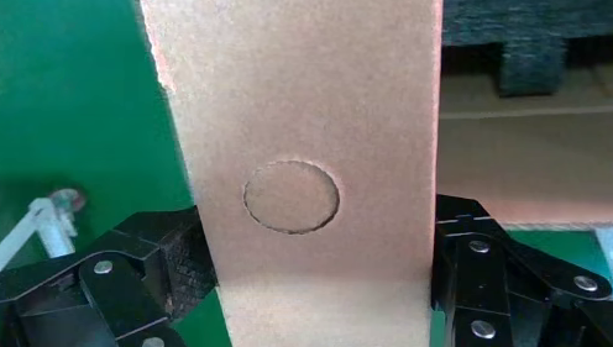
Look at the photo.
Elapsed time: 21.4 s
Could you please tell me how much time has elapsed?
21.4 s
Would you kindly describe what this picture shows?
A black two-fingered gripper is around a brown cardboard-like object with a round cut mark, above a green surface with other items in the background.
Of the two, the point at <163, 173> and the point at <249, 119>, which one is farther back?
the point at <163, 173>
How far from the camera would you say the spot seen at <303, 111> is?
~0.113 m
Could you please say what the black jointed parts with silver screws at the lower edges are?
They are the fingers of a gripper.
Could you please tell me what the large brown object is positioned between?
Two black gripper fingers
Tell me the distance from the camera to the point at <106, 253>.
~0.120 m
